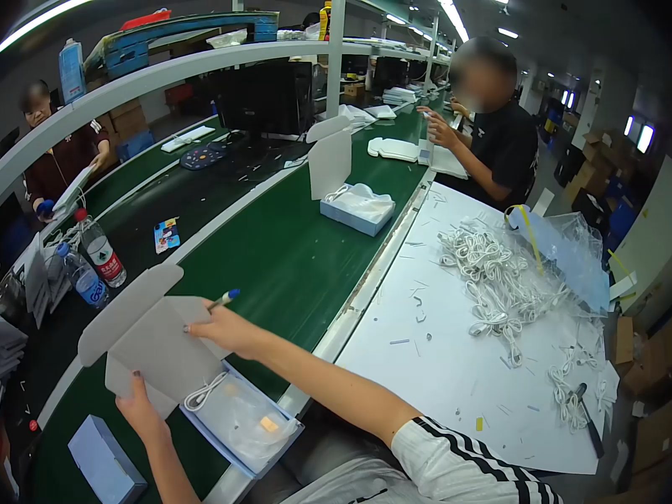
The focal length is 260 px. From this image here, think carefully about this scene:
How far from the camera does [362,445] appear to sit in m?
0.44

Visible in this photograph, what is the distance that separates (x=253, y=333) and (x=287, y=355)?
51mm

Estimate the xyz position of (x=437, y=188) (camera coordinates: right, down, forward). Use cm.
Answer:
(35.4, -22.3, 83.8)

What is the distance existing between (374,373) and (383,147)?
2.924 feet

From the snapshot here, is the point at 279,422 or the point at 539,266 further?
the point at 539,266

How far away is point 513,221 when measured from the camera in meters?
0.66

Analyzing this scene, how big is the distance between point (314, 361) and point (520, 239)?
0.72 meters

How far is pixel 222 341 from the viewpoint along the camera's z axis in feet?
0.96

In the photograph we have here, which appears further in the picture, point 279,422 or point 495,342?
point 495,342

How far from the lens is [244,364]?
1.559ft

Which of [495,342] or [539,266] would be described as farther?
[539,266]

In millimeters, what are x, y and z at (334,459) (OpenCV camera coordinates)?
(-3, 447, 429)

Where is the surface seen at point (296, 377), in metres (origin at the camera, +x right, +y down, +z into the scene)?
(-0.051, 0.162, 0.305)

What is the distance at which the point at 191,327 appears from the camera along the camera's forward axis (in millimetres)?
291

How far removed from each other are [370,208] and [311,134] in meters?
0.24

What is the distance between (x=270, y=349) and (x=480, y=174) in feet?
2.90

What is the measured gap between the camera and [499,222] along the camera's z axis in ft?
2.44

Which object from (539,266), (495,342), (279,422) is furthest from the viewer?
(539,266)

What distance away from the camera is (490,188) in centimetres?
80.0

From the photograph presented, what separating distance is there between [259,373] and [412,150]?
98.7 cm

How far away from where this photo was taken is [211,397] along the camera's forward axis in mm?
329

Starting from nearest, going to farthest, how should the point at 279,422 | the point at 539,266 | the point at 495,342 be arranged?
the point at 279,422 < the point at 495,342 < the point at 539,266

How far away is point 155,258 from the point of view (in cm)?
54.1
